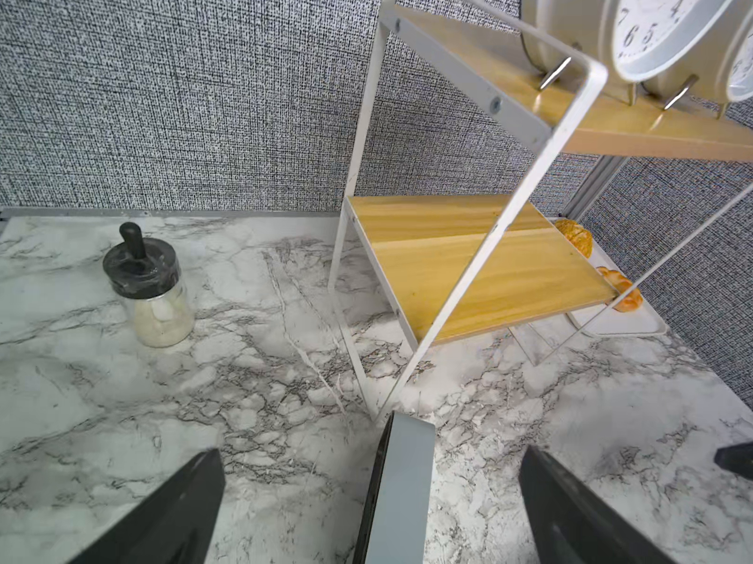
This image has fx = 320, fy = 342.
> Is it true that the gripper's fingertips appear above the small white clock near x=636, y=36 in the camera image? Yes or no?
no
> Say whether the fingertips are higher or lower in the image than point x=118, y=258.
lower
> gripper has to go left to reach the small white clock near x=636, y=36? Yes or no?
no
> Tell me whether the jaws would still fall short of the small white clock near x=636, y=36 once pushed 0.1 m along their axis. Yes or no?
yes
